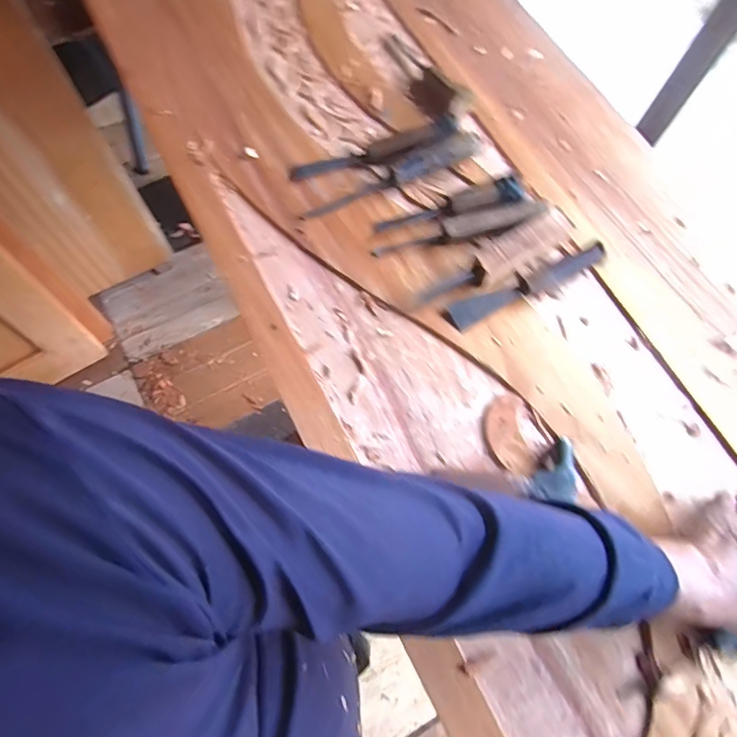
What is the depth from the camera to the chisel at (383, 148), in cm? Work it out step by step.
Edges: (291, 181), (457, 125)
Physical span parallel to the image plane ≈ 22.4 cm
Apparent span = √((457 - 291)² + (181 - 125)²) = 175 px
Focal length ≈ 510 px
Distance = focal length × physical span / apparent span = 510 × 22.4 / 175 = 65.3 cm
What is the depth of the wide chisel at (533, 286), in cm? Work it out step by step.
Edges: (447, 322), (606, 254)
Physical span parallel to the image plane ≈ 20.2 cm
Apparent span = √((606 - 447)² + (322 - 254)²) = 173 px
Distance = focal length × physical span / apparent span = 510 × 20.2 / 173 = 59.5 cm
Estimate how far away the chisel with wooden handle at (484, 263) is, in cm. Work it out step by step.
Edges: (412, 308), (563, 215)
Physical span parallel to the image plane ≈ 21.0 cm
Apparent span = √((563 - 412)² + (308 - 215)²) = 177 px
Distance = focal length × physical span / apparent span = 510 × 21.0 / 177 = 60.5 cm
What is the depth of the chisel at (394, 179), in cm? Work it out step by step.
Edges: (301, 219), (478, 139)
Physical span parallel to the image plane ≈ 24.3 cm
Apparent span = √((478 - 301)² + (219 - 139)²) = 194 px
Distance = focal length × physical span / apparent span = 510 × 24.3 / 194 = 63.9 cm
